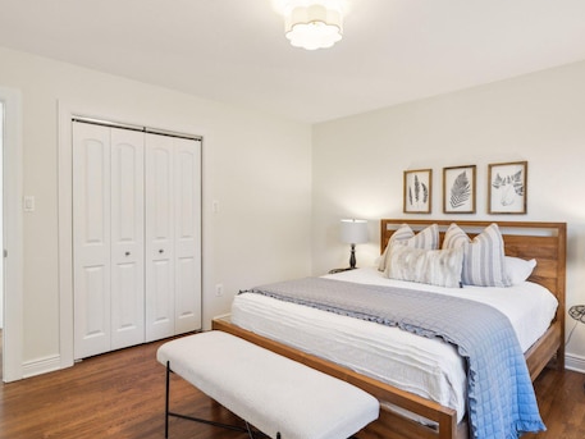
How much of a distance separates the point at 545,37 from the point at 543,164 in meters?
1.04

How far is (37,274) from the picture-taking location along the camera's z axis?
282cm

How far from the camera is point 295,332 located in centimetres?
211

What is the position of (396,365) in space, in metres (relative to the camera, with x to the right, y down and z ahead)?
(0.47, 0.66, 1.65)

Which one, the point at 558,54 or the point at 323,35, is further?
the point at 558,54

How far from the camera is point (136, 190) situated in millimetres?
3293

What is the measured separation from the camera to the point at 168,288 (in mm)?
3552

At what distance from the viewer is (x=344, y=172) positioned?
444 centimetres

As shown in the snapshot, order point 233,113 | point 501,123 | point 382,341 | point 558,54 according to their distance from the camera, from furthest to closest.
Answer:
1. point 233,113
2. point 501,123
3. point 558,54
4. point 382,341

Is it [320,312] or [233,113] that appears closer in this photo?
[320,312]

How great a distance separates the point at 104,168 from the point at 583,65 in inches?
155

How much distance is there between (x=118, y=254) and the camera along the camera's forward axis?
322 centimetres

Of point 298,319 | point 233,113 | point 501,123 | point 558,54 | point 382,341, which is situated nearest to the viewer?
point 382,341

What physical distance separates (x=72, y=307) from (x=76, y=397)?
745 millimetres

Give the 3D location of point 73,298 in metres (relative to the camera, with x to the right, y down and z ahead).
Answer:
(-1.75, 0.63, 3.00)

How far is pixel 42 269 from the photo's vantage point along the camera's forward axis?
2836 mm

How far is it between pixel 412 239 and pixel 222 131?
7.40 feet

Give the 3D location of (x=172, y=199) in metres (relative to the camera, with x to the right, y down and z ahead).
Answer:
(-1.15, -0.20, 3.53)

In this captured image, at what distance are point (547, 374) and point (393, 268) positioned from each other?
1.38 meters

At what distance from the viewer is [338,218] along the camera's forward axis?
14.9 feet

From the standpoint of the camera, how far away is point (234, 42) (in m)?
2.49

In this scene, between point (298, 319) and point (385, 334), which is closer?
point (385, 334)

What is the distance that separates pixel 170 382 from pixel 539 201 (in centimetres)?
324
